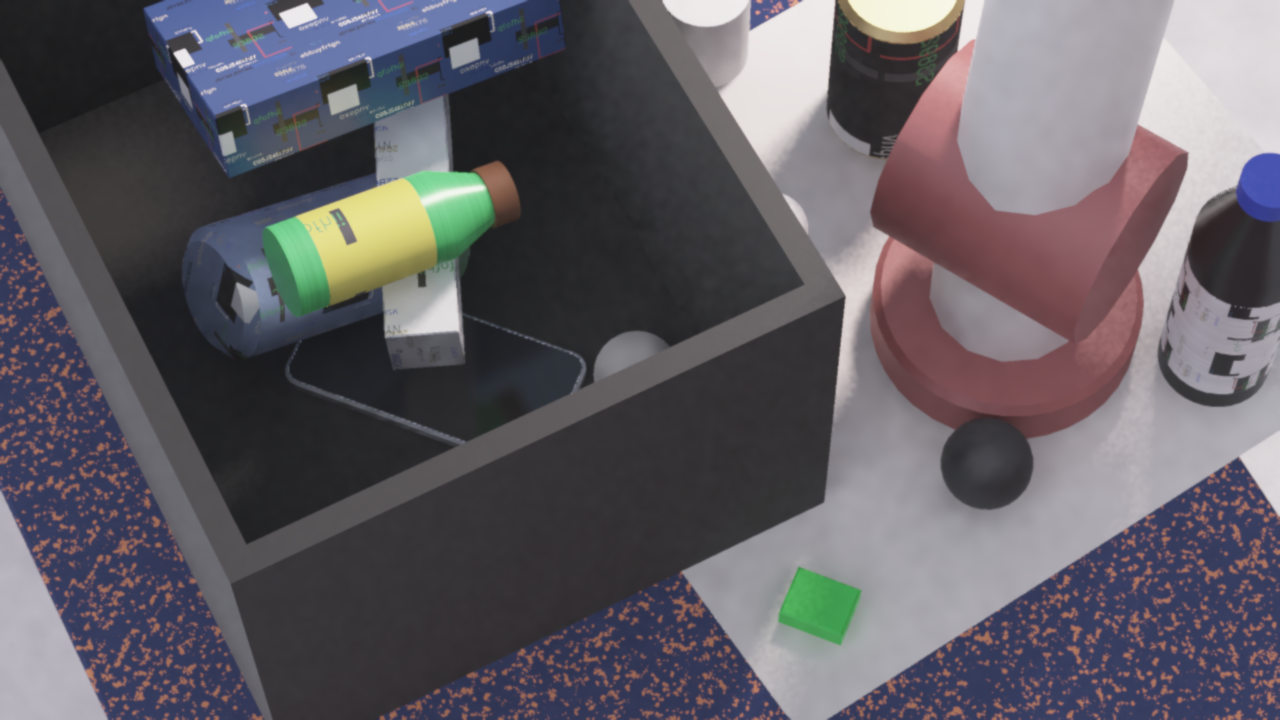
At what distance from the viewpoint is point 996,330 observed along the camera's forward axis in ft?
5.182

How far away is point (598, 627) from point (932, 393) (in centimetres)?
20.6

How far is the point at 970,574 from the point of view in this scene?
1590 millimetres

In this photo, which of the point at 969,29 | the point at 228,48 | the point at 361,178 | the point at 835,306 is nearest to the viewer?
the point at 835,306

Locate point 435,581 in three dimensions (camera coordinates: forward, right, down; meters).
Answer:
(1.454, -0.094, 0.101)

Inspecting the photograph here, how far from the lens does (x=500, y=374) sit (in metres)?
1.631

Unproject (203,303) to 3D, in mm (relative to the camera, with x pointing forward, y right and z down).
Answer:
(1582, -218, -28)

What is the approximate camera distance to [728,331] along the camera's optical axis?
140.5 centimetres

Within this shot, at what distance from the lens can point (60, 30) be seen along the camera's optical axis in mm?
1643

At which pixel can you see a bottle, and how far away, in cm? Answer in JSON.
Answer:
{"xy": [385, 234], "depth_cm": 150.0}

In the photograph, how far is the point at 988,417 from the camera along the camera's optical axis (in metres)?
1.600

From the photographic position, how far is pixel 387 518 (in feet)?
4.506

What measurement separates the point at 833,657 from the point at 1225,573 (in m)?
0.202

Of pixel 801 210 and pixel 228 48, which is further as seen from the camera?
pixel 801 210

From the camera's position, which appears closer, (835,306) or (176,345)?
(835,306)

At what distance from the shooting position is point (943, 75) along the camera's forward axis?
1502 millimetres

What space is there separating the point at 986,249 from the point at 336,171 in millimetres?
385

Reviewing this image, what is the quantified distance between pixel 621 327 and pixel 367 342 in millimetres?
132
